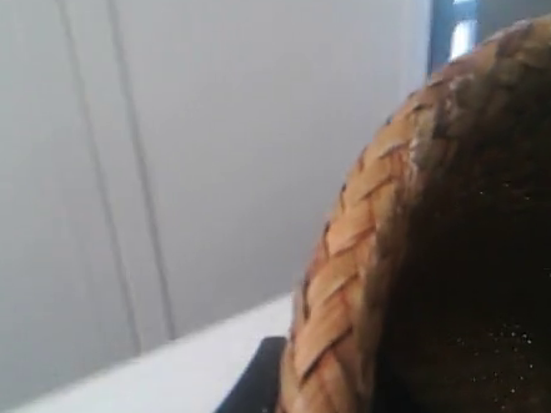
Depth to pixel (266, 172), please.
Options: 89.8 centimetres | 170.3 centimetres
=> 89.8 centimetres
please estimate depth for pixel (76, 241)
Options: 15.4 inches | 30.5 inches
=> 30.5 inches
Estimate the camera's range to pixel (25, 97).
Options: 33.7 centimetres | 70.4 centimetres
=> 70.4 centimetres
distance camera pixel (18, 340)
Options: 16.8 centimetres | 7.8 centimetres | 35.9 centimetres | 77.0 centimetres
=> 77.0 centimetres
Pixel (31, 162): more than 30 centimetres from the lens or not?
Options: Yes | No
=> Yes
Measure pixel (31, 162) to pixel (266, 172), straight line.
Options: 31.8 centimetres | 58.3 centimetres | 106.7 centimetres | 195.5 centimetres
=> 31.8 centimetres
